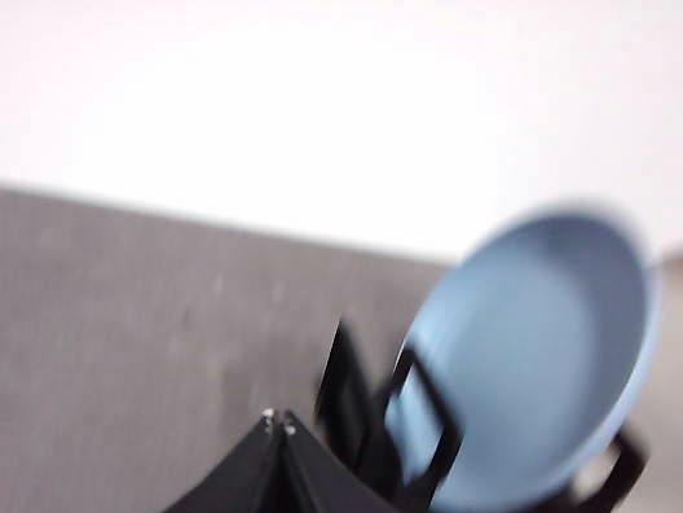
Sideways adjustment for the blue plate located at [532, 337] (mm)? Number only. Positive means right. 170
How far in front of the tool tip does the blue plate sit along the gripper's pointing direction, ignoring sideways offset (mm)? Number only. 250
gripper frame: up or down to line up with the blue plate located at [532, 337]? down
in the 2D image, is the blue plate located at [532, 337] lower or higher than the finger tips higher
